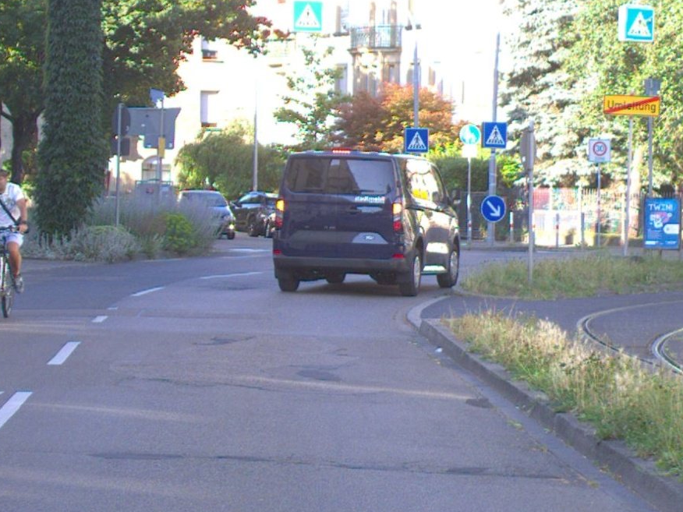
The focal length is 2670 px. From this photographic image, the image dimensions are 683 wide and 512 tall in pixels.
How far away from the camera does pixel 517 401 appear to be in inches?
796

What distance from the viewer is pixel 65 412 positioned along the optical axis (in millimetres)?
18038

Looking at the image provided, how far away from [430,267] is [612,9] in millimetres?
37979

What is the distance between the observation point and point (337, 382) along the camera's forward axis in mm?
21351

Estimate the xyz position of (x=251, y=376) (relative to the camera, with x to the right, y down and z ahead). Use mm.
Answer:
(-728, 965, 21715)

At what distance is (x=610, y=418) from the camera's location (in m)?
16.9

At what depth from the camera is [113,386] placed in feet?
66.3

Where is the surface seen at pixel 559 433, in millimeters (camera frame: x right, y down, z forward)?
(1450, 1173, 17754)

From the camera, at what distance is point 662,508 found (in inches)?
532

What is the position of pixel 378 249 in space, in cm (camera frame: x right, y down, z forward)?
(51, -8, 3633)

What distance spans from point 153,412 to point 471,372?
573 centimetres

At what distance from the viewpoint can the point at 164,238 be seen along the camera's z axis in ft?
165

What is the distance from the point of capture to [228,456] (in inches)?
602

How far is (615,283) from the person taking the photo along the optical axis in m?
40.8
